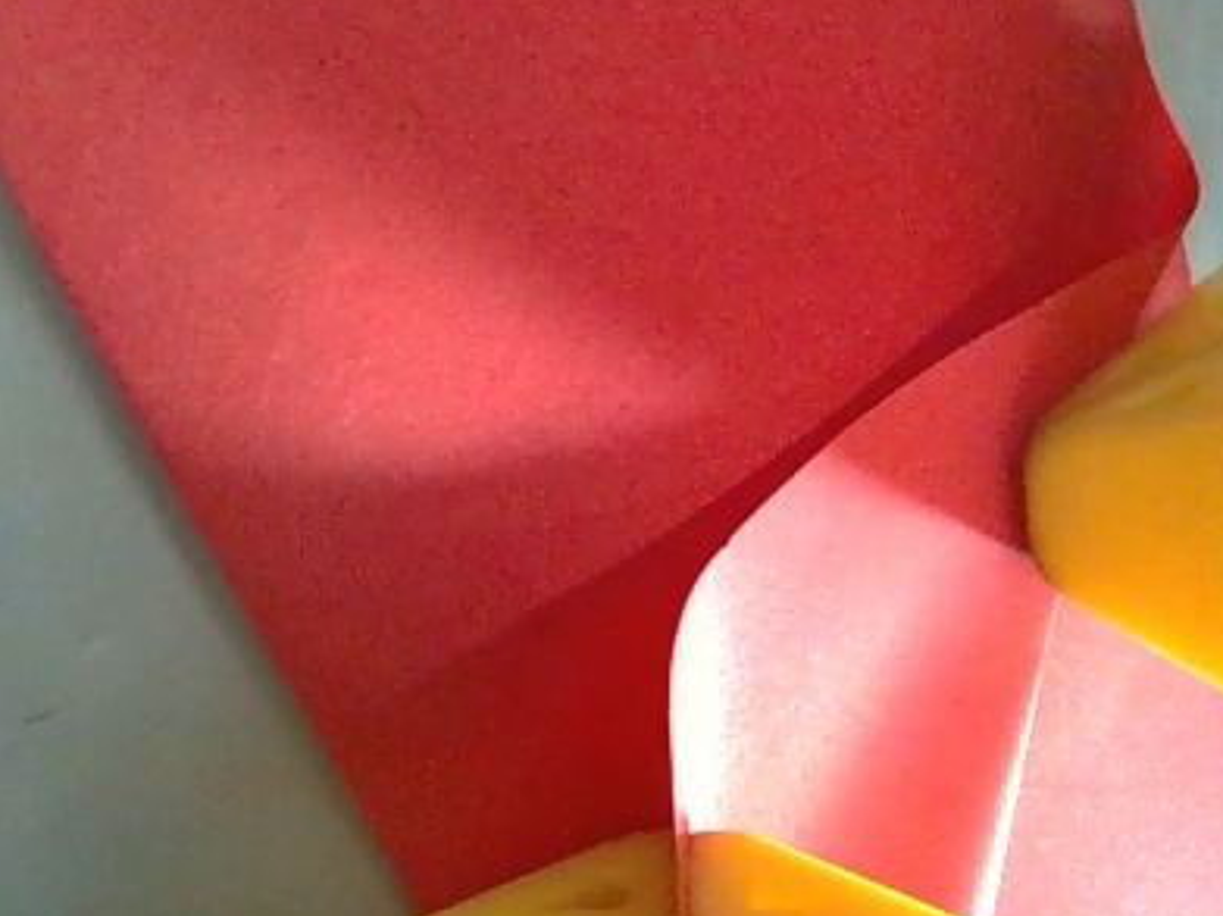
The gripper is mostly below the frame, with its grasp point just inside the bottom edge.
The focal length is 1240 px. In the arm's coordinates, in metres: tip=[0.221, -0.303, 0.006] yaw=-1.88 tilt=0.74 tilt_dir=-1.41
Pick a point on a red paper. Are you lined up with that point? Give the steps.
Red paper: pixel (511, 98)
Spot straight below the gripper: (674, 887)
Offset right in the image ≈ -0.014 m
Offset up in the image ≈ 0.057 m
Image right, in the arm's axes = (cos(yaw), sin(yaw)) = (cos(-1.88), sin(-1.88)) = (-0.304, -0.953)
Image up, in the arm's axes = (-sin(yaw), cos(yaw)) = (0.953, -0.304)
Move = offset right * image right + offset up * image up = -0.014 * (-0.304, -0.953) + 0.057 * (0.953, -0.304) = (0.059, -0.004) m
Goal = tip + move = (0.221, -0.303) + (0.059, -0.004) = (0.280, -0.307) m
Length of the move = sqrt(0.059^2 + (-0.004)^2) = 0.059 m
Lined up (within 0.02 m)? 0.059 >= 0.02, so no
